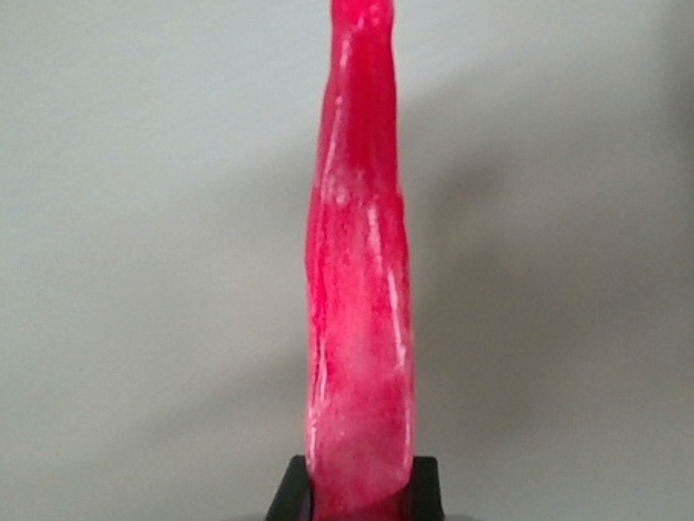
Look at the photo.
- farther from viewpoint the red chili pepper at [355, 275] vs the spot at pixel [510, 140]: spot at pixel [510, 140]
- farther from viewpoint the spot at pixel [194, 438] vs the spot at pixel [398, 440]: spot at pixel [194, 438]
- the spot at pixel [398, 440] distance from the red chili pepper at [355, 275] (mm): 39
- estimated depth of the spot at pixel [442, 65] (mm): 218
